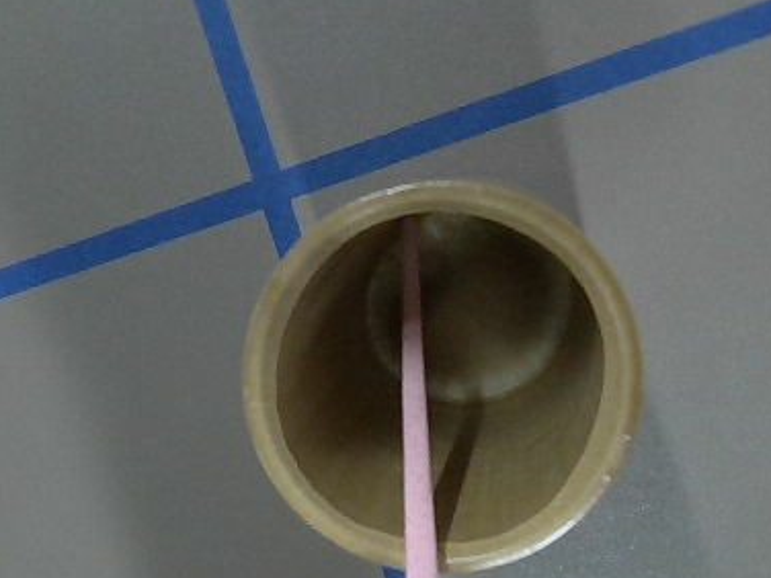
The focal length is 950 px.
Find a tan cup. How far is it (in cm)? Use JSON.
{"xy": [530, 331], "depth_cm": 28.5}
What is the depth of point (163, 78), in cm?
31.3
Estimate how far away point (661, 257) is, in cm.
30.1
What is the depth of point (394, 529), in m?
0.210
